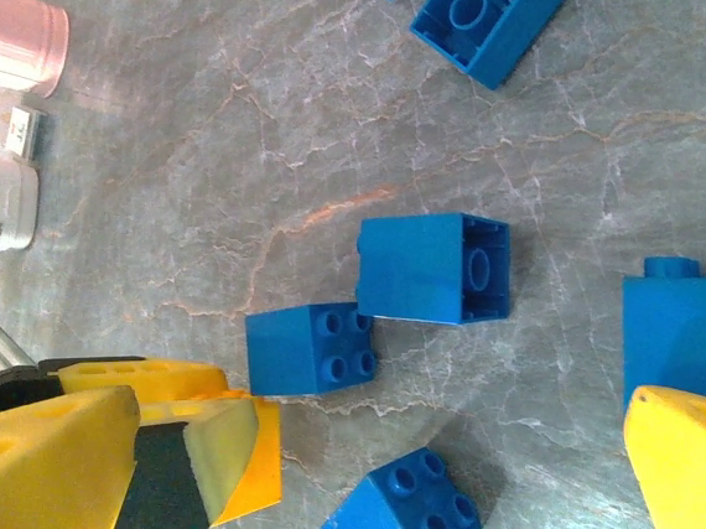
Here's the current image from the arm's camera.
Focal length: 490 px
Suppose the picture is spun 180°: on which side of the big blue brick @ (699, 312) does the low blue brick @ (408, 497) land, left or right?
right
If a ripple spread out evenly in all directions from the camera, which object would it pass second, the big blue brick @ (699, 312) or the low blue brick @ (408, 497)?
the low blue brick
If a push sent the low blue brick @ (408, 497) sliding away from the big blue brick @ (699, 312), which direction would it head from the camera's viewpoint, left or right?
left
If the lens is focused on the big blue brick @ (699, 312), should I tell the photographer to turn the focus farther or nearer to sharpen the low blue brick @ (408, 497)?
farther
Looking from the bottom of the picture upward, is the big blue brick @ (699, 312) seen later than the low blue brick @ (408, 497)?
yes
